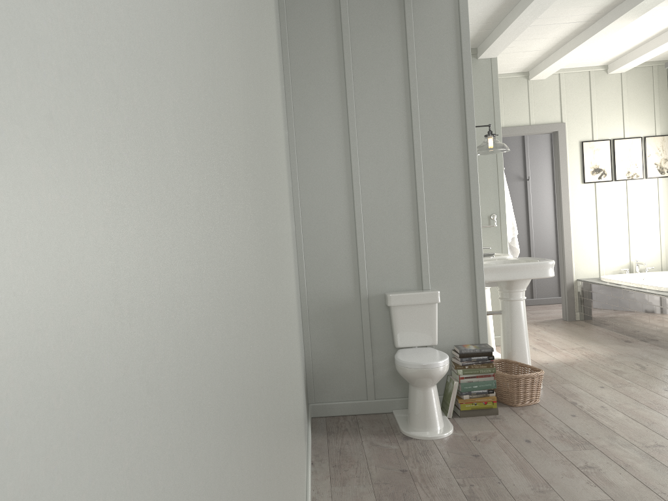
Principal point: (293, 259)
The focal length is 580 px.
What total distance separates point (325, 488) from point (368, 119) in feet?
7.24

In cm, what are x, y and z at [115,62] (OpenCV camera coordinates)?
(-10, -12, 34)

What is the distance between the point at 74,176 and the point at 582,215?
6963 mm

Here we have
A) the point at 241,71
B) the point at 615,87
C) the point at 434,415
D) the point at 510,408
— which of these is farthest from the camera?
the point at 615,87

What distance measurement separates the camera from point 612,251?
21.0 ft

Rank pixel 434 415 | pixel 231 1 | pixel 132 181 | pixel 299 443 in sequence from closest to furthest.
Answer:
pixel 132 181
pixel 231 1
pixel 299 443
pixel 434 415

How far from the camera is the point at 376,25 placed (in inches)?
143

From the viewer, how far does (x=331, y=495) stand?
2637mm

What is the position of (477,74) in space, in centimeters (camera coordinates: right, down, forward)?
(171, -172, 535)

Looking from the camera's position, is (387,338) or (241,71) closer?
(241,71)

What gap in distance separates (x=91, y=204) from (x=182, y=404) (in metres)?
0.21

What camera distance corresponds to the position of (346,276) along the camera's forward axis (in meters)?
3.71

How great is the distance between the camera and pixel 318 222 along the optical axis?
3702 millimetres

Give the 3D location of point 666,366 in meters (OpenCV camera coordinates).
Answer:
(2.80, 0.81, 4.33)

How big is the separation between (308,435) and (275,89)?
1.86 m

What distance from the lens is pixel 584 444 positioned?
300cm

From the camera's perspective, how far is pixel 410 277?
3.70 meters

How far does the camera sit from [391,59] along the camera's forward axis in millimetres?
3636

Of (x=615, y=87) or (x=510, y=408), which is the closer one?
(x=510, y=408)

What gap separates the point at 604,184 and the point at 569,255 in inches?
33.9

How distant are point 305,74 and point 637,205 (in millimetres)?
4627

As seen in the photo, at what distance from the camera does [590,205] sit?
6377 mm

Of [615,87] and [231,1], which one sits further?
[615,87]
